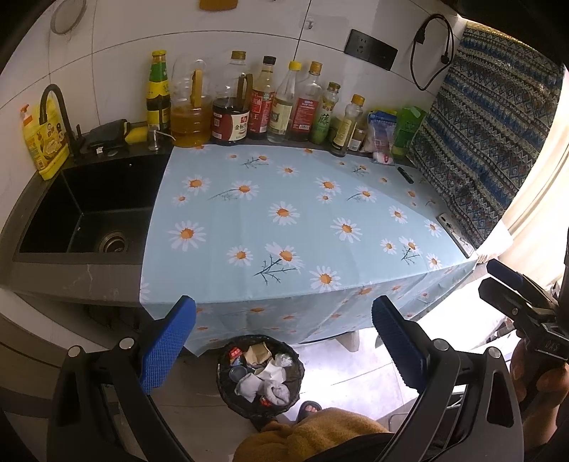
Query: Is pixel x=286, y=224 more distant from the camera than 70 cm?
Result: no
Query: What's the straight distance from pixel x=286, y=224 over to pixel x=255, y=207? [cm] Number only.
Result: 6.9
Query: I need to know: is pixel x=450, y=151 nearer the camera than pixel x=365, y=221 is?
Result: no
